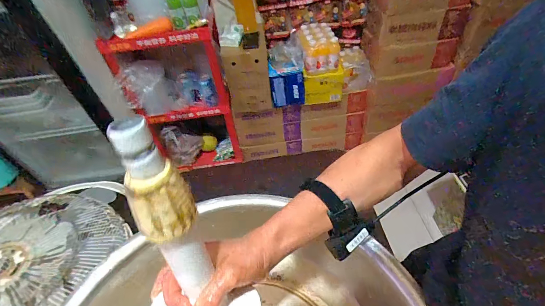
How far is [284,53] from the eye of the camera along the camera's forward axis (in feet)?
4.380

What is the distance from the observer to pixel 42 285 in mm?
538

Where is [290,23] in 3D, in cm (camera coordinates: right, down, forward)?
(8.8, -62.9, 139.1)

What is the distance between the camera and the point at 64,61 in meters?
1.036

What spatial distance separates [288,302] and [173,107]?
1083 millimetres

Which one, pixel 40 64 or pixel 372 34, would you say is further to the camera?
pixel 372 34

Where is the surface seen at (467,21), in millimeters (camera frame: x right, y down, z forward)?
(849, -576, 1252)

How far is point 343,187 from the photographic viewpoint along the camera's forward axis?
0.376 meters

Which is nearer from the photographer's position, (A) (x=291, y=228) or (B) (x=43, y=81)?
(A) (x=291, y=228)

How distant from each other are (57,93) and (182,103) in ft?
1.583

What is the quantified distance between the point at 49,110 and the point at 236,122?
805mm

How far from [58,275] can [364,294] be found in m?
0.606

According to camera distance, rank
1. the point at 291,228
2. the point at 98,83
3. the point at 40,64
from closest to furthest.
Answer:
1. the point at 291,228
2. the point at 40,64
3. the point at 98,83

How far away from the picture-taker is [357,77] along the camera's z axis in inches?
57.83

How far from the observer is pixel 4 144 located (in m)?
1.222

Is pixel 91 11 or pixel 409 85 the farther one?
pixel 409 85

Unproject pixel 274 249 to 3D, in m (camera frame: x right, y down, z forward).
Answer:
(0.002, 0.116, 0.345)

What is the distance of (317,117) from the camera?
1.587 metres

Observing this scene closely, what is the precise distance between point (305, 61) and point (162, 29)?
628 mm

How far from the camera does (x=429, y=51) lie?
1.389 m

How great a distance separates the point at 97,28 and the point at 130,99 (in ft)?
0.976

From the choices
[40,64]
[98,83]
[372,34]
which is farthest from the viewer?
[372,34]

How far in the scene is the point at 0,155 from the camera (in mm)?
1249
